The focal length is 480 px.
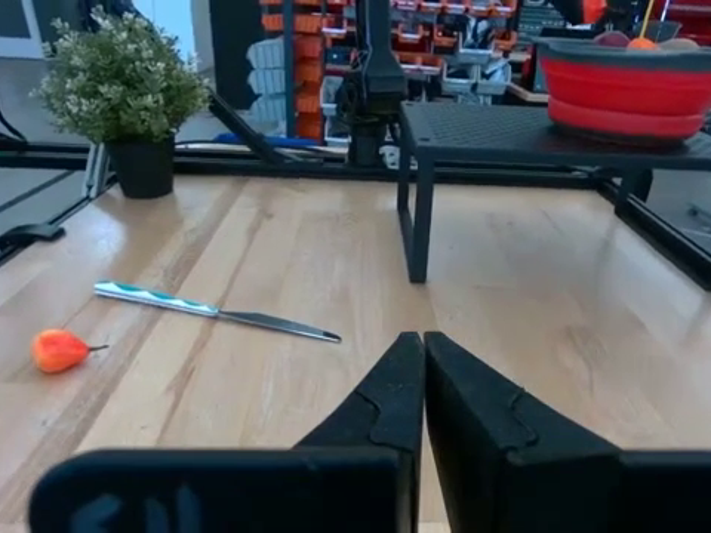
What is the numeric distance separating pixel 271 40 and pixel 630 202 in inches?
97.99

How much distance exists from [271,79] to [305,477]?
2956 mm

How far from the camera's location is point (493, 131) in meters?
0.463

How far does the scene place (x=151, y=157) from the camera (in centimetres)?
61.3

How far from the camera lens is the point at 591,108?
1.388 ft

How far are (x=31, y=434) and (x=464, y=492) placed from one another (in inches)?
12.50

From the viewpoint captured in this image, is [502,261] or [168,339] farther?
[502,261]

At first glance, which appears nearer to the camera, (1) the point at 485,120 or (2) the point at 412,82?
(1) the point at 485,120

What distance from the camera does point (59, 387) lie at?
0.332m

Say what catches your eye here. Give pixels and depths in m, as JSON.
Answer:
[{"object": "pot", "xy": [142, 169], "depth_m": 0.617}, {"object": "blue handle", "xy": [215, 308], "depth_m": 0.415}]

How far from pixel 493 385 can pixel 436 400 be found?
15mm

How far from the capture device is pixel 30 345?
14.58 inches

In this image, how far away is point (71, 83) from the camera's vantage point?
1.722 feet

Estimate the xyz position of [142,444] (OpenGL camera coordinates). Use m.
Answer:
(-0.128, -0.108, -0.291)

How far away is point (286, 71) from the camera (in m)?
2.678

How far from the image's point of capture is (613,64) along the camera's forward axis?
37.9 centimetres

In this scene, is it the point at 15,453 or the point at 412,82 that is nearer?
the point at 15,453

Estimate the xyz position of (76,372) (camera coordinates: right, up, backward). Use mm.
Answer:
(-199, -76, -345)
